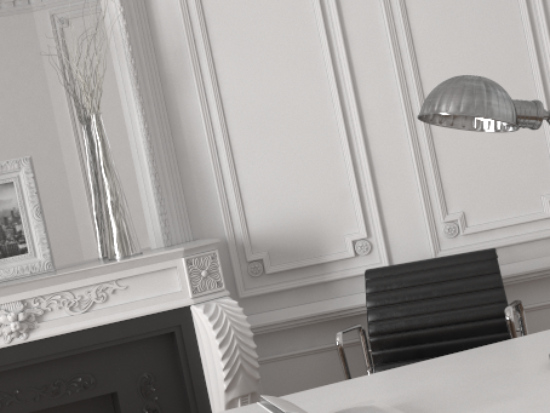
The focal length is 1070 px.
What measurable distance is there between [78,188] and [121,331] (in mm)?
645

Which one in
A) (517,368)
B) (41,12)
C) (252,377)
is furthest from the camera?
(41,12)

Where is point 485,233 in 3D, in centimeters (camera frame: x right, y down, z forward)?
(80, 10, 411)

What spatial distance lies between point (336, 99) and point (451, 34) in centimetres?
50

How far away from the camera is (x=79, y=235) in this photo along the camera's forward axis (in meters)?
3.96

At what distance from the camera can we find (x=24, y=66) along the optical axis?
12.9 feet

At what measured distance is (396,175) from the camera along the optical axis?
4113mm

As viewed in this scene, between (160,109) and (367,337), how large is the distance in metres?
1.18

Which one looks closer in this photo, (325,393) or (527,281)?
(325,393)

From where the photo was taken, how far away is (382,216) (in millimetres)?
4117

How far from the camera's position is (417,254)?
13.5ft

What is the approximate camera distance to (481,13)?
13.4 feet

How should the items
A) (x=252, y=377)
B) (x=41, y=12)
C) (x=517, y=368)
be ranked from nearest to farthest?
(x=517, y=368) → (x=252, y=377) → (x=41, y=12)

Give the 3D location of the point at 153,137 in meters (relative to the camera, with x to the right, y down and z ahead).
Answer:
(-0.46, -0.26, 4.03)

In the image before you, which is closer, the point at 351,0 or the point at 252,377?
the point at 252,377

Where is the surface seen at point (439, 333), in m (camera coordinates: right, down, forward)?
(0.57, 0.44, 3.75)

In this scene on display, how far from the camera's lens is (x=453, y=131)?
13.5 feet

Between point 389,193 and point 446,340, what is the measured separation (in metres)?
0.65

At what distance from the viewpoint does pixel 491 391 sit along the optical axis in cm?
237

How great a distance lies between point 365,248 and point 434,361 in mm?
1289

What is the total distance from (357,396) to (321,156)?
5.42ft

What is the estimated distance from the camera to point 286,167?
4.11 m

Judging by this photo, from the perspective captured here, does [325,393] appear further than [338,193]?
No
